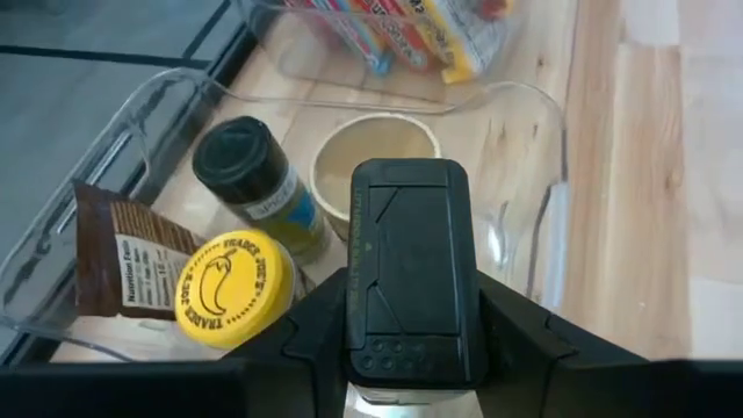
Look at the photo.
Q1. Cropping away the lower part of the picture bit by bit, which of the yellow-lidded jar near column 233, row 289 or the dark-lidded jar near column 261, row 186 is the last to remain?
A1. the dark-lidded jar

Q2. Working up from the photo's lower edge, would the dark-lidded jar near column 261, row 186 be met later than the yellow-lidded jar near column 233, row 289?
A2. yes

